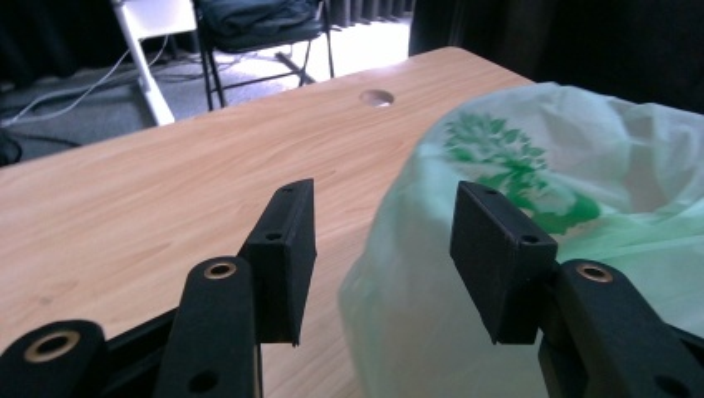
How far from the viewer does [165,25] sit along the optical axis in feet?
5.343

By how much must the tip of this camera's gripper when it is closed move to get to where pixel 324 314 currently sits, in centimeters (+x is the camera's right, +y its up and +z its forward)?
(-3.1, -8.5, 16.1)

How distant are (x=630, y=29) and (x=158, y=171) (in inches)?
54.93

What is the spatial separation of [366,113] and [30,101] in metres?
1.849

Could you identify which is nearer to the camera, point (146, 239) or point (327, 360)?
point (327, 360)

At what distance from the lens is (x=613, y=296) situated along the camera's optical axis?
0.201 ft

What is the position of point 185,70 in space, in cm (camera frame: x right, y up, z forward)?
(-87.8, 67.9, 188.6)

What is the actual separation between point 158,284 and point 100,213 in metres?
0.114

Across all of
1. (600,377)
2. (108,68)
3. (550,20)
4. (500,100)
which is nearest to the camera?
(600,377)

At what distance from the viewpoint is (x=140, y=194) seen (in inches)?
14.10

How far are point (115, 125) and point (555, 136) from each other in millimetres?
1754

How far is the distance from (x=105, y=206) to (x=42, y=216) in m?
0.053

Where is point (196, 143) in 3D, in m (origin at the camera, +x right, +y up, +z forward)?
(-0.183, 0.066, 0.423)

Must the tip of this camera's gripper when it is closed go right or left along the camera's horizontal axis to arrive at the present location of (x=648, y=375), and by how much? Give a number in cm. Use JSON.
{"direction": "right", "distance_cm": 2.9}

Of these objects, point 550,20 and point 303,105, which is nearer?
point 303,105

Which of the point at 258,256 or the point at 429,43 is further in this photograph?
the point at 429,43

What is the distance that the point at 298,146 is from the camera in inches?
16.72

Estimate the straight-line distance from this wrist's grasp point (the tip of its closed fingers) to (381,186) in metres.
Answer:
0.269

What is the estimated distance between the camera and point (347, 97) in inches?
20.31

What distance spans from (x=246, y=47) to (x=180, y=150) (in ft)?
2.785

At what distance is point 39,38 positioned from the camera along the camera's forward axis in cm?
161.8

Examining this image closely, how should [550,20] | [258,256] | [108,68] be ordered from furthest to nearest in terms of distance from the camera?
[108,68] → [550,20] → [258,256]

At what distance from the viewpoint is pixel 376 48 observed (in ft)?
7.119

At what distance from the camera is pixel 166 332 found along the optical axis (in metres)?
0.065

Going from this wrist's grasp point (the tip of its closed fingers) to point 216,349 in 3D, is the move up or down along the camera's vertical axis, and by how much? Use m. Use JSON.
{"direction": "down", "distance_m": 0.020}

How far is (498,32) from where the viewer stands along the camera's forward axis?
4.921 ft

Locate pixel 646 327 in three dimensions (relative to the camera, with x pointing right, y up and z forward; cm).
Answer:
(4.5, -2.0, 5.5)
